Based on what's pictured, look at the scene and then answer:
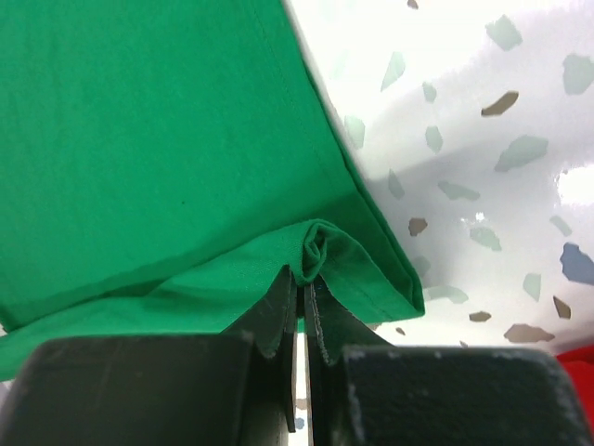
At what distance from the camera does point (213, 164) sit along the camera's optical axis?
0.732ft

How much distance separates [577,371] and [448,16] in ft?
0.50

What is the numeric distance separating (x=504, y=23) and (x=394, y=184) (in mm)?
76

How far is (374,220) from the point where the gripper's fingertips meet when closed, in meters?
0.06

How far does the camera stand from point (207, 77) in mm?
200

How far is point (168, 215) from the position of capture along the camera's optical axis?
26.0cm

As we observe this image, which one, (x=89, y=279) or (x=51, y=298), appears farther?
(x=51, y=298)

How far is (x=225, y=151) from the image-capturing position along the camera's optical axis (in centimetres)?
21.5

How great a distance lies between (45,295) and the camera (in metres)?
0.42

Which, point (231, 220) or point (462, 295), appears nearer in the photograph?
point (462, 295)

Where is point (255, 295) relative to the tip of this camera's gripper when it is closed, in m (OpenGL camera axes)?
(-0.031, -0.027, -0.094)

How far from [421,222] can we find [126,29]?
200 mm

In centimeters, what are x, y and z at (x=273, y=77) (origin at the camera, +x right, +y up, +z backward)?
(-1.6, 7.6, -18.3)

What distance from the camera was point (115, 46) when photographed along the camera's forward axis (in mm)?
220

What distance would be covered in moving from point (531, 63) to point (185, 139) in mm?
182

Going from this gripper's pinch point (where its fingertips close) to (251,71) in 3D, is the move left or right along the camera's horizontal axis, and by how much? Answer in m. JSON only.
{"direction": "left", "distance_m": 0.025}

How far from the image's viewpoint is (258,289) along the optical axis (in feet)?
0.78

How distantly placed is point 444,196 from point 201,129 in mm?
141

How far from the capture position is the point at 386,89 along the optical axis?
162mm

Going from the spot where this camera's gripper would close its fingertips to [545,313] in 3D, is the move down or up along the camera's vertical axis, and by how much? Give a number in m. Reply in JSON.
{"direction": "down", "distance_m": 0.022}

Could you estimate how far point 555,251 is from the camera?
0.16m

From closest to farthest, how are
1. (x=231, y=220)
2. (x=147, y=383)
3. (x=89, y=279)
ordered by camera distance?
(x=147, y=383), (x=231, y=220), (x=89, y=279)

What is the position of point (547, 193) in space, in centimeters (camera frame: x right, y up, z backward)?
(10.1, 1.5, -15.0)

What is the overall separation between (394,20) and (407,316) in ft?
0.47

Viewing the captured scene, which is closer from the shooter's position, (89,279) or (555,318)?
(555,318)

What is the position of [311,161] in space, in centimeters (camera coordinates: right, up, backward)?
(0.4, 3.5, -19.2)

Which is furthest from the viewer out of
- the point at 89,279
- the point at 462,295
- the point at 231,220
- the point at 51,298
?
the point at 51,298
